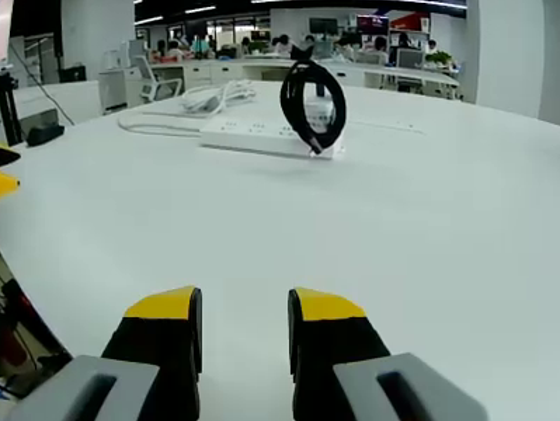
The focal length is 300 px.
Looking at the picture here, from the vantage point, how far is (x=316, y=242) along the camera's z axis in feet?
0.758

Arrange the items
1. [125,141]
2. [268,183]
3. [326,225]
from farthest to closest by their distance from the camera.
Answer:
[125,141] > [268,183] > [326,225]

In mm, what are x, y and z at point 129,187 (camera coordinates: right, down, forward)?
(-168, -22, 303)

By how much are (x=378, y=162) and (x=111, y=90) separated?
5003mm

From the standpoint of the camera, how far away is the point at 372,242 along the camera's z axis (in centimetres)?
23.0

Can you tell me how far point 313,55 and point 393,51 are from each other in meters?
1.603

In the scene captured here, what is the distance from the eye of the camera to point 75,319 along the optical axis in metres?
0.144

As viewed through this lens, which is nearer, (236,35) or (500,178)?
(500,178)

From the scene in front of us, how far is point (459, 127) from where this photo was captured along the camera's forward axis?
568 millimetres

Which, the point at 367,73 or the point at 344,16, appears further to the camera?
the point at 344,16

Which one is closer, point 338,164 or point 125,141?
point 338,164

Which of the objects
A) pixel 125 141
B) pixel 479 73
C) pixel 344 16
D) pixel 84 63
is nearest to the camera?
pixel 125 141

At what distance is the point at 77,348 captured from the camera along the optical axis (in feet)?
0.416

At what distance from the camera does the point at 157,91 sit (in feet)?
10.213

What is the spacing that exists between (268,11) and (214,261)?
228.13 inches

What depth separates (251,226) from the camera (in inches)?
9.79

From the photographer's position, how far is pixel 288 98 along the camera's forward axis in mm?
302

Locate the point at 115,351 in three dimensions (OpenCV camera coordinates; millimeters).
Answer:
(-41, 39, 63)

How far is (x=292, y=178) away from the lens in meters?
0.329

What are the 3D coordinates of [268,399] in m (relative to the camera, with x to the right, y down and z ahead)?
(-0.002, 0.091, 0.122)

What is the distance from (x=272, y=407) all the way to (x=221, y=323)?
2.38 inches

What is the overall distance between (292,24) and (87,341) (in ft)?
19.687

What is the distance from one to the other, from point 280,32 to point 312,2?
921mm
